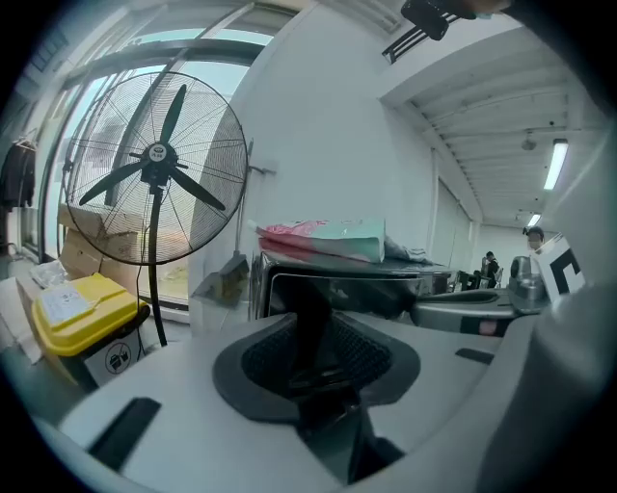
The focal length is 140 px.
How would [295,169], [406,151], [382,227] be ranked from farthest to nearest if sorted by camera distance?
[406,151] > [295,169] > [382,227]

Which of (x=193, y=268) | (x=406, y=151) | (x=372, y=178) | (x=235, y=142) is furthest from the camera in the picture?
(x=406, y=151)

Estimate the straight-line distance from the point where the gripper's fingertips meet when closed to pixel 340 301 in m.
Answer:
0.023

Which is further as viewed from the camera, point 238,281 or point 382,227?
point 238,281

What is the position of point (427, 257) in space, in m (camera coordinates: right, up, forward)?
(0.338, -0.036, 0.354)

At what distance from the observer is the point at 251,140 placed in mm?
678

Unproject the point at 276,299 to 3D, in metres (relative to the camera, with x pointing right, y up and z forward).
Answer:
(-0.028, -0.044, 0.112)

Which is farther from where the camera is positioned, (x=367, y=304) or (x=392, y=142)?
(x=392, y=142)

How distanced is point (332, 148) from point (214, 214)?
0.832 metres

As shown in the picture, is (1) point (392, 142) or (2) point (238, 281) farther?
(1) point (392, 142)

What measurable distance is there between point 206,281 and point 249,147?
2.421 ft

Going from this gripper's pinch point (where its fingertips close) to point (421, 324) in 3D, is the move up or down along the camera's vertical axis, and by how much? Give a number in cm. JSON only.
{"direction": "down", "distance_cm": 2.4}

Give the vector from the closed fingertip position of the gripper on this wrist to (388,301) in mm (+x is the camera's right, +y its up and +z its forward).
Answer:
(74, -6, 25)

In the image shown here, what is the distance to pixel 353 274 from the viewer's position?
12.4 cm

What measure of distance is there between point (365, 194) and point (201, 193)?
103.1 cm

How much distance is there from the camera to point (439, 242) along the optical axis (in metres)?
2.013

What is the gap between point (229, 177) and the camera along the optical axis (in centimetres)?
57.0

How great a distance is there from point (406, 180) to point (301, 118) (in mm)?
1126

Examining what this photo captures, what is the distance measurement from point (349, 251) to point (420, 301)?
104 millimetres

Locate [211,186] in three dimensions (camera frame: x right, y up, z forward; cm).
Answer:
(-42.5, 25.4, 53.1)

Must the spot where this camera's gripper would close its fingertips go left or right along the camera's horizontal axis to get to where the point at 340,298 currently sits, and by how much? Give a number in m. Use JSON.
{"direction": "right", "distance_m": 0.019}

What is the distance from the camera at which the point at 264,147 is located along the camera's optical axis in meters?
0.720

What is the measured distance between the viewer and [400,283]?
13.7 centimetres

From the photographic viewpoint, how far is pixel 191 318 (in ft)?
2.016

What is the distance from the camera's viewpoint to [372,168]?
1.032 meters

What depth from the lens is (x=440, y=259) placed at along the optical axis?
2130 millimetres

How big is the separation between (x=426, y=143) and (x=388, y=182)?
3.889 feet
